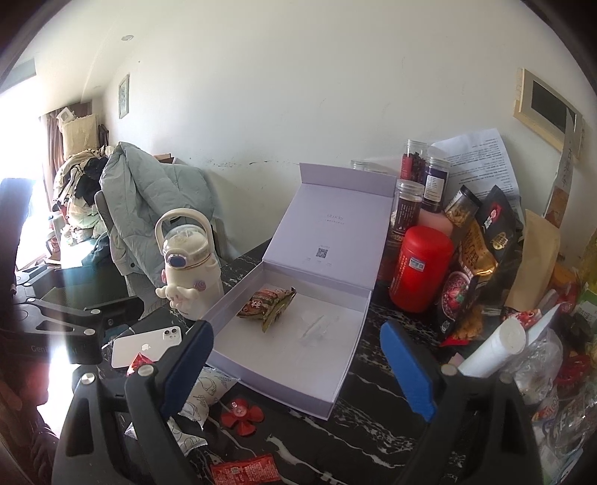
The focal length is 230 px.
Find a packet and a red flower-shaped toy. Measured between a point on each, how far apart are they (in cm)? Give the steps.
Packet: at (266, 305), depth ≈ 35.7 cm
Red flower-shaped toy: at (243, 415), depth ≈ 22.6 cm
Gap across the image ≈ 11.6 cm
Depth gap = 35.7 - 22.6 = 13.1 cm
Straight-line distance = √(gap across the image² + depth gap²) = √(11.6² + 13.1²) = 17.5 cm
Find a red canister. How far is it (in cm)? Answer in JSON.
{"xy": [425, 253], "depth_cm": 34.9}
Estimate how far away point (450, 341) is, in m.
0.312
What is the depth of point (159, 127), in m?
1.038
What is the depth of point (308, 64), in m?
0.499
